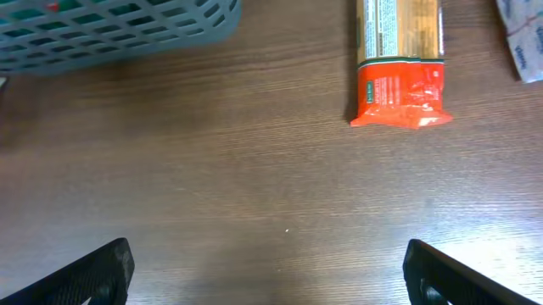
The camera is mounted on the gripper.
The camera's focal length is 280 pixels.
1. Project the fingertip-to-orange snack pack vector onto the approach axis: how long is it?
1: 49.7 cm 2: 10.8 cm 3: 23.2 cm
3
2. Which way should I jog the tool to line it up with the orange snack pack, left or right?
1: right 2: left
1
3. In the camera on the hand, the orange snack pack is how much up or down from the gripper center line?
1: up by 5.4 cm 2: down by 5.4 cm
1
